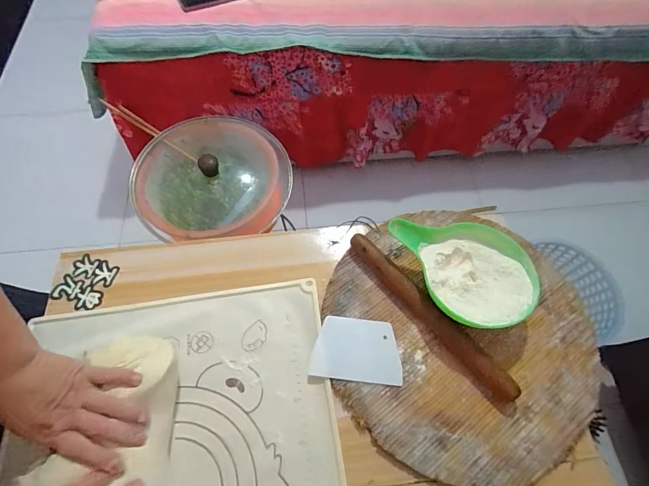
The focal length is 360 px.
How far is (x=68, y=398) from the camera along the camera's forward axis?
36.6 cm

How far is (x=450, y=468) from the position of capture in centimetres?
41.3

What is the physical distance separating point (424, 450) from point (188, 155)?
0.749m

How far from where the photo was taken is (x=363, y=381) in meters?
0.450

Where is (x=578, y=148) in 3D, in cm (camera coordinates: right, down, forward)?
(93.5, -34.8, 131.3)

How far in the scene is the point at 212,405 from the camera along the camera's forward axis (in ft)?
1.472

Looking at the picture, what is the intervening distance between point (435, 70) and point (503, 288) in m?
0.717

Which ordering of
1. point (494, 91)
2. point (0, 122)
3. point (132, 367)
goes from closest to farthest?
point (132, 367), point (494, 91), point (0, 122)

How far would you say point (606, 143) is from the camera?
127.6cm

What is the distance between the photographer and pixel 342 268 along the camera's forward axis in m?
0.531

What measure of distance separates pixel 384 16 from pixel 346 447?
0.983 m

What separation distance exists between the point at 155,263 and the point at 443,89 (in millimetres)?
892

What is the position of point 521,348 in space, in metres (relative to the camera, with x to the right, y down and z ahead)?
(0.264, 0.142, 0.479)

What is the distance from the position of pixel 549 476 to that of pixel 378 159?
3.439 feet

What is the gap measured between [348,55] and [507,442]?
871 mm

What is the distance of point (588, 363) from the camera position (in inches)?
18.77

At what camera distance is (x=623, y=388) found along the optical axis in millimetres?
955

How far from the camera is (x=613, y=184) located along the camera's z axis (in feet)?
4.196

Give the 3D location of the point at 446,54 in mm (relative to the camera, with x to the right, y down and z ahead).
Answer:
(312, -482, 912)

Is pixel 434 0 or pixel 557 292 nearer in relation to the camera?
pixel 557 292

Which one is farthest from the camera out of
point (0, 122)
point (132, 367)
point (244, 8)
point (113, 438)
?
point (0, 122)

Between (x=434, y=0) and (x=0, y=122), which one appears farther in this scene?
(x=0, y=122)

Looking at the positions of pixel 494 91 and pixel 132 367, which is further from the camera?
pixel 494 91
